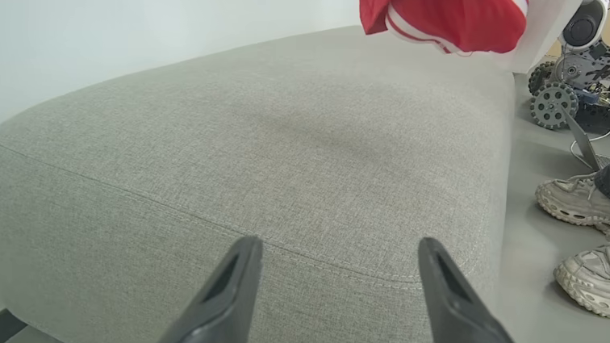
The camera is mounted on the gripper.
What is the depth value of pixel [125, 342]? -> 38.7 cm
What is the depth value of pixel [325, 191]? -> 33.7 cm
What is the depth value of pixel [177, 254]? -> 32.3 cm
